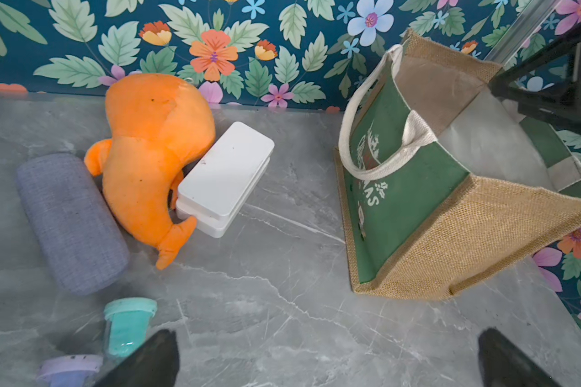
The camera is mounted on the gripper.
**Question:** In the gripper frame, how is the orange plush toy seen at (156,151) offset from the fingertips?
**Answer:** 0.200m left, 0.052m down and 0.258m forward

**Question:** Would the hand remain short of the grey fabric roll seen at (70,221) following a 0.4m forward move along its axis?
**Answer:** nope

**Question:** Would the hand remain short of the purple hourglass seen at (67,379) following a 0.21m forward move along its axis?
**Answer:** nope

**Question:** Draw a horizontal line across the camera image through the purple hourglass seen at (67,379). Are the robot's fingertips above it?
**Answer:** yep

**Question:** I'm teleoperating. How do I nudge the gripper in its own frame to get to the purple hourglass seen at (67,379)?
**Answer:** 0.215m left, 0.167m down and 0.088m forward

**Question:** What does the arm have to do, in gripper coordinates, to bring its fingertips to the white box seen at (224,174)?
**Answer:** 0.134m left, 0.089m down and 0.275m forward

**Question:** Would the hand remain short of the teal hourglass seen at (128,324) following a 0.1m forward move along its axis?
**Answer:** yep

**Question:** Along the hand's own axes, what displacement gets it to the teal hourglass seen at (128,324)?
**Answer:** 0.188m left, 0.160m down and 0.130m forward

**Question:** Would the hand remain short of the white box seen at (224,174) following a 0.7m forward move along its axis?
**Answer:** nope

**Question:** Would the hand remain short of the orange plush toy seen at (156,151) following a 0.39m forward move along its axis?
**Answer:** nope

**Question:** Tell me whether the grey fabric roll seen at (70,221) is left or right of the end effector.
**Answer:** left

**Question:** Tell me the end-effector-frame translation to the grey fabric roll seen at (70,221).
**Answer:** 0.256m left, 0.090m down and 0.184m forward

